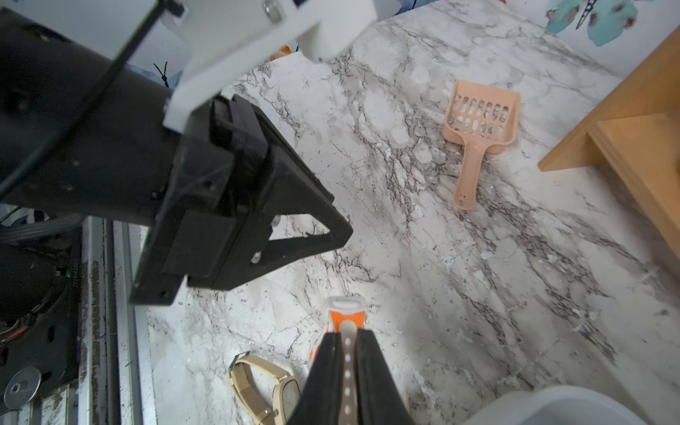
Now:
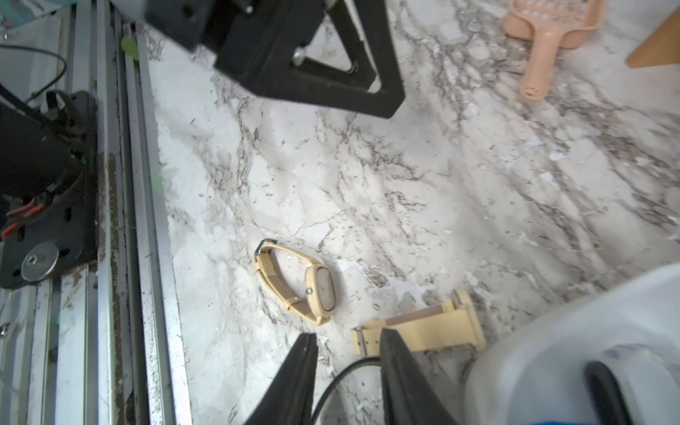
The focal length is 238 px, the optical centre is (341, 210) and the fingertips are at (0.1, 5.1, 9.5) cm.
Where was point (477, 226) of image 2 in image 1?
[424, 326]
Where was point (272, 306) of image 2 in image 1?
[245, 417]
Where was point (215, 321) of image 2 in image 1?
out of view
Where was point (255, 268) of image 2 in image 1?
[229, 382]
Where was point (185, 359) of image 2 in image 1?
out of view
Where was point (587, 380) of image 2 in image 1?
out of view
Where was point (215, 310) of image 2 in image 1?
[192, 424]
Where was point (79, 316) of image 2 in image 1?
out of view
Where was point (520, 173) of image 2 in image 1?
[457, 272]
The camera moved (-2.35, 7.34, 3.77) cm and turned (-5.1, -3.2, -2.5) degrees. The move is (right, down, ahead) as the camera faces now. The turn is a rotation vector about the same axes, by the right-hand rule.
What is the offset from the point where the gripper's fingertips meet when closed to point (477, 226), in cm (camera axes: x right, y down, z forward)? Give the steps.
In image 1: (424, 326)
Lens distortion: small, but non-square pixels can throw off triangulation
Estimated depth ≈ 19.3 cm
Right of the camera = (x - centre x) × depth / focal length = (477 - 341) × 19.3 / 238 = 11.0 cm
Down from the camera = (y - centre y) × depth / focal length = (226 - 210) × 19.3 / 238 = 1.3 cm
Offset = (right, down, depth) - fingertips = (11.0, 1.3, 19.3) - (0.1, 5.1, 9.5) = (10.9, -3.8, 9.8) cm
Between the fingers? no
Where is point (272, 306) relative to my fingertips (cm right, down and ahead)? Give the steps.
In image 1: (245, 417)
Lens distortion: small, but non-square pixels can throw off triangulation
Estimated depth ≈ 18.4 cm
Right of the camera ≈ -5.3 cm
Down from the camera ≈ 6.9 cm
Offset = (right, down, depth) - fingertips = (-5.3, 6.9, 18.4) - (0.1, 5.1, 9.5) = (-5.4, 1.8, 8.9) cm
Between the fingers? no
